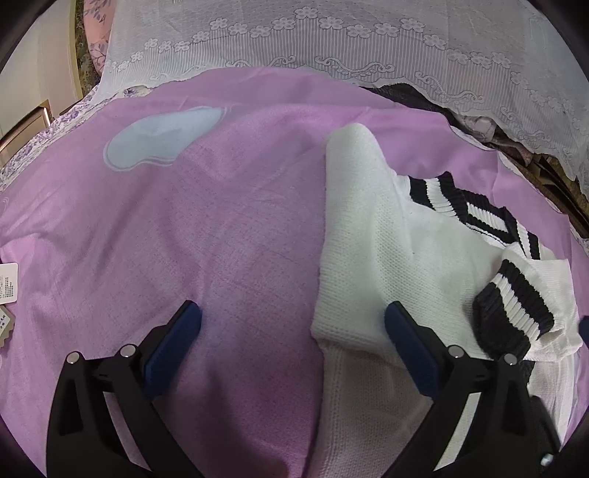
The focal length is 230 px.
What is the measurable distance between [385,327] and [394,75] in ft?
1.726

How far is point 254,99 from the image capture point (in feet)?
0.918

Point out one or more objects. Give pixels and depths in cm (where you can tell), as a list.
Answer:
- lace cloth (368,44)
- tag (8,281)
- sweater (368,235): 11.8 cm

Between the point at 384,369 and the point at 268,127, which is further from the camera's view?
the point at 268,127

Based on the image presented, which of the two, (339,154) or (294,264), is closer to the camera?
(294,264)

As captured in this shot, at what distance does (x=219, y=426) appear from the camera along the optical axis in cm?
6.6

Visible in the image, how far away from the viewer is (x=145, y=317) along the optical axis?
93mm

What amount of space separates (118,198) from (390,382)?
8.82 inches

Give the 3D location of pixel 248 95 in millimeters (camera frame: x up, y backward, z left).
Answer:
(225, -291, 67)

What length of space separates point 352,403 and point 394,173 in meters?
0.184

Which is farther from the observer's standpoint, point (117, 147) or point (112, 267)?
point (117, 147)

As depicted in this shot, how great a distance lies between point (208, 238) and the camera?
0.127 meters

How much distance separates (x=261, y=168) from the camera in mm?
168

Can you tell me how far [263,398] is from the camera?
0.077m

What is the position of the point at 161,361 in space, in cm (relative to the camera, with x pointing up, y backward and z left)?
(-4.5, -6.5, 4.9)

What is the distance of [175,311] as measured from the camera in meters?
0.096

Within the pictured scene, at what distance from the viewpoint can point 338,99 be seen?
0.282 m

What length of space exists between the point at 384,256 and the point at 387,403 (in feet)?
0.251
